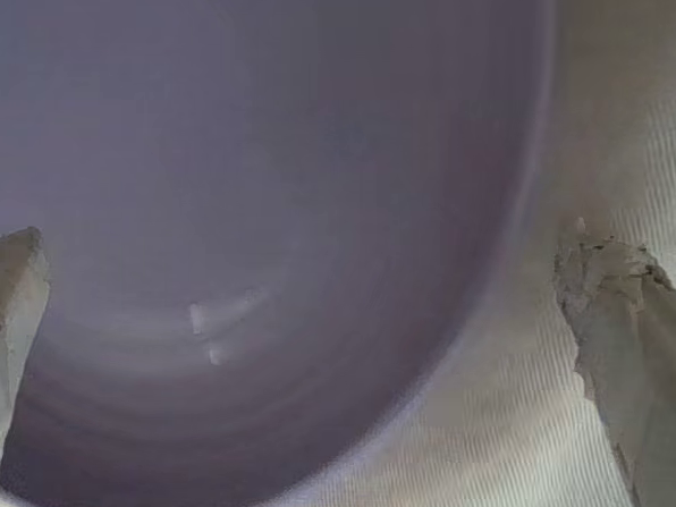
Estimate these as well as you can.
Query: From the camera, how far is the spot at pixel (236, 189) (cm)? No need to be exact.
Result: Estimated at 16 cm.
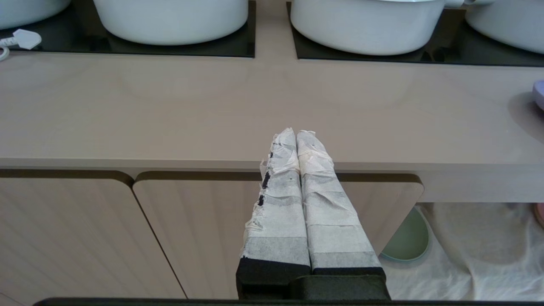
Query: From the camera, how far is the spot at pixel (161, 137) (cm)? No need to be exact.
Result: Estimated at 37 cm.
